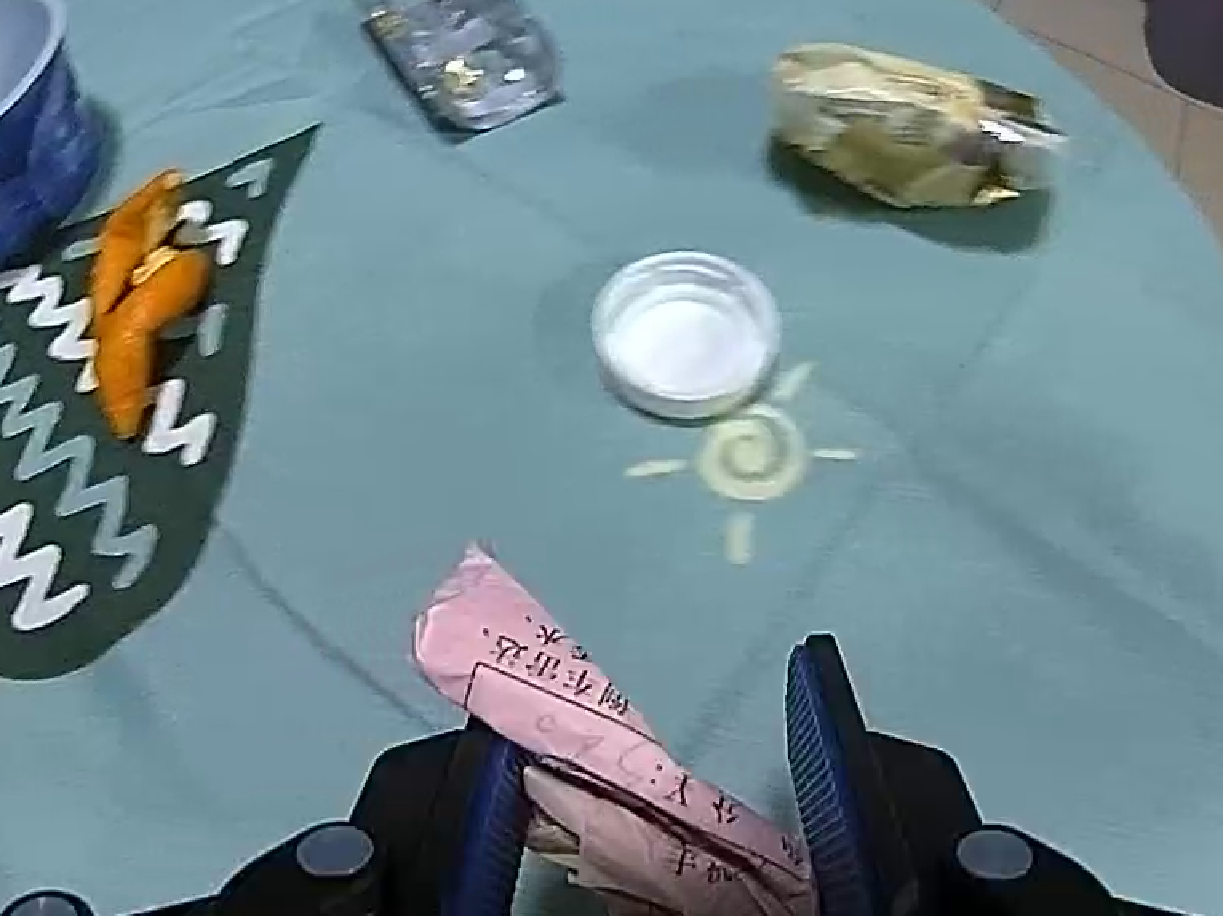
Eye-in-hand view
Q1. After the wrist spins the camera half a turn around its viewing axis, where would the white round lid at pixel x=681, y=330 be relative to the yellowish snack wrapper: left or right?
A. right
B. left
A1. A

Q2. After rotating this photo by 180 degrees, is the white round lid to the left or right of the yellowish snack wrapper?
A. left
B. right
A2. B

Q3. With scissors working down from the picture's top, which of the yellowish snack wrapper or the white round lid do they reach first?
A. the white round lid
B. the yellowish snack wrapper
A3. B

